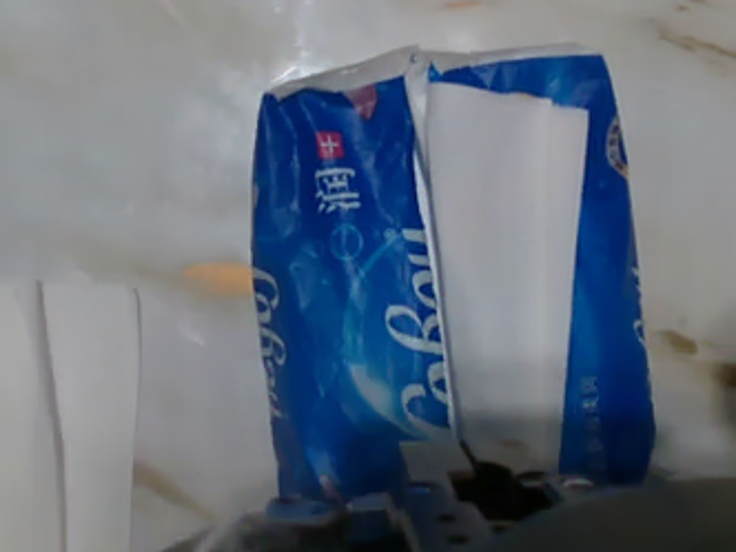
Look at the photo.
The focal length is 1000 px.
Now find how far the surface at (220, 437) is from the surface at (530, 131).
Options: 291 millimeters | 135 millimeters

135 millimeters

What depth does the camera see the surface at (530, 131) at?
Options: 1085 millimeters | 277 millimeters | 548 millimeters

277 millimeters

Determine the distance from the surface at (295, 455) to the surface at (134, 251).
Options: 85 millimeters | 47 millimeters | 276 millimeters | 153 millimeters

85 millimeters

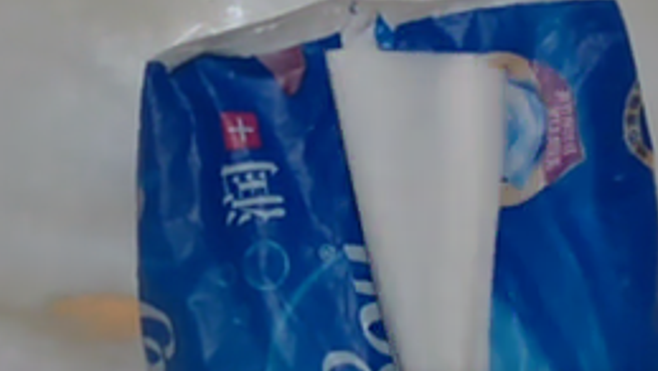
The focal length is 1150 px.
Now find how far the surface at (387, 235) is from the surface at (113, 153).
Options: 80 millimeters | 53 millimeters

80 millimeters

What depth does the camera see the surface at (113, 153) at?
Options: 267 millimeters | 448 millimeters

267 millimeters

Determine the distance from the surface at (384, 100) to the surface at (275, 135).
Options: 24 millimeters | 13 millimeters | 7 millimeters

24 millimeters

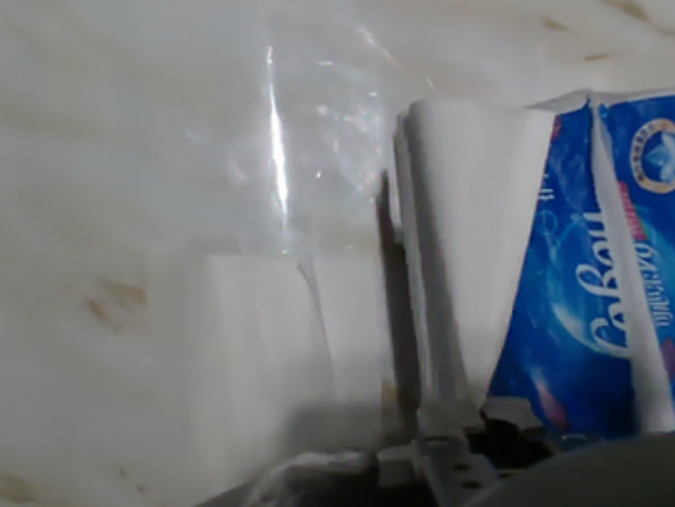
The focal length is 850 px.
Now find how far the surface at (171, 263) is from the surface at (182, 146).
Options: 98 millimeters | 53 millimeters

53 millimeters

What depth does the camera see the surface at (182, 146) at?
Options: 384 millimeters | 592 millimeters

384 millimeters

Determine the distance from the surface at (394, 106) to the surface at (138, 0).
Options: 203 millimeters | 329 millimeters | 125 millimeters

125 millimeters

